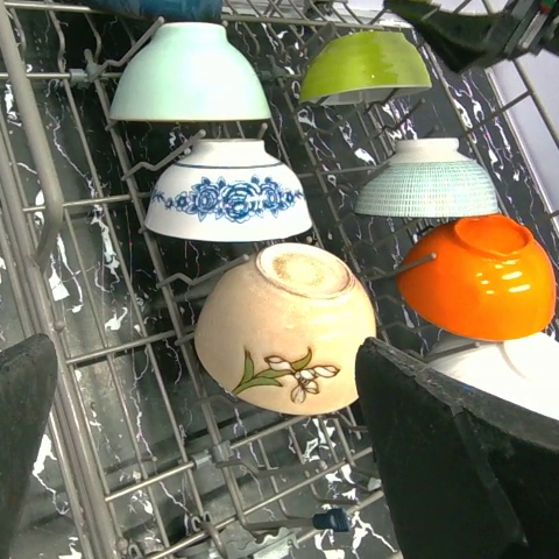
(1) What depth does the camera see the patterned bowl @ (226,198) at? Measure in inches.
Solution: 12.1 in
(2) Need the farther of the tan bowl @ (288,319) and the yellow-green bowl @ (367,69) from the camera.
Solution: The yellow-green bowl
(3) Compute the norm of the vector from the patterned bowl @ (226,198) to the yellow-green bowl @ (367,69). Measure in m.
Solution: 0.194 m
